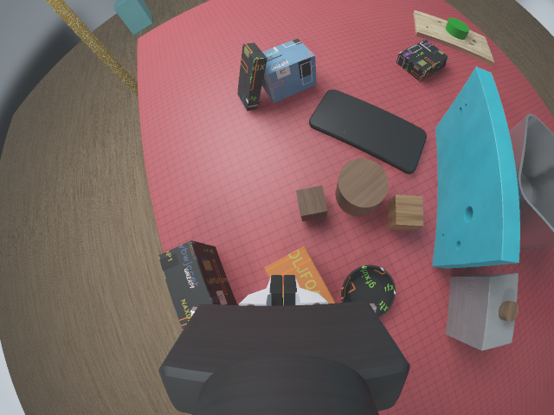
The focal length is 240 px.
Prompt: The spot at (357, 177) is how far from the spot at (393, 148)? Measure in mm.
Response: 85

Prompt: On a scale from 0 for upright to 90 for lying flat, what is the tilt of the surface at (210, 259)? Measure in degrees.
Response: 0

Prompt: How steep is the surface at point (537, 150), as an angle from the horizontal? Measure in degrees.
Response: 90

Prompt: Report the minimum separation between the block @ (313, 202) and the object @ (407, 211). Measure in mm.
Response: 73

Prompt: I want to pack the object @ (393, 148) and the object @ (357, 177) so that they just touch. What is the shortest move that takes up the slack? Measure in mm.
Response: 28

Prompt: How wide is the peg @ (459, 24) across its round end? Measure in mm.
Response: 48

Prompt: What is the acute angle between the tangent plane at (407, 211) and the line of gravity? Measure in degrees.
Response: 90

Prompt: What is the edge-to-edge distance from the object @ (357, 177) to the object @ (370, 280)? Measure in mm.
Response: 57

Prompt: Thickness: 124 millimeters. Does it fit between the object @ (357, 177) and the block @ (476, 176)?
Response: No.

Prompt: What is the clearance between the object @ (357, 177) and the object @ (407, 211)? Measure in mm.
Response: 11

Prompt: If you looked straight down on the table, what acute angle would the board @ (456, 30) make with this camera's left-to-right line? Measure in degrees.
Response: 18

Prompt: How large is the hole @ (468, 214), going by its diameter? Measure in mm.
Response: 17

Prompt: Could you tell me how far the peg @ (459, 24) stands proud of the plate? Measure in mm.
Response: 23

